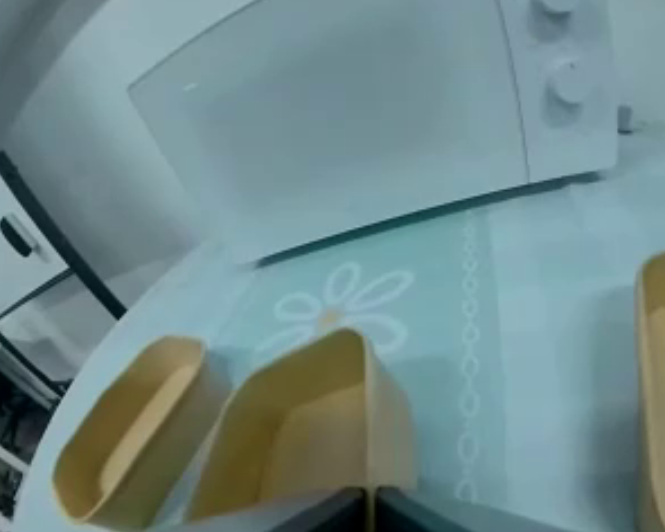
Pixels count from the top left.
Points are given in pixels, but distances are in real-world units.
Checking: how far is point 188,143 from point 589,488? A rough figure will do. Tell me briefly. Somewhere around 43 cm.
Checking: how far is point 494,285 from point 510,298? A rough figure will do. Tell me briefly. Somewhere around 2 cm.
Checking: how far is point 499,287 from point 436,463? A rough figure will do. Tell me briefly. Somewhere around 14 cm.
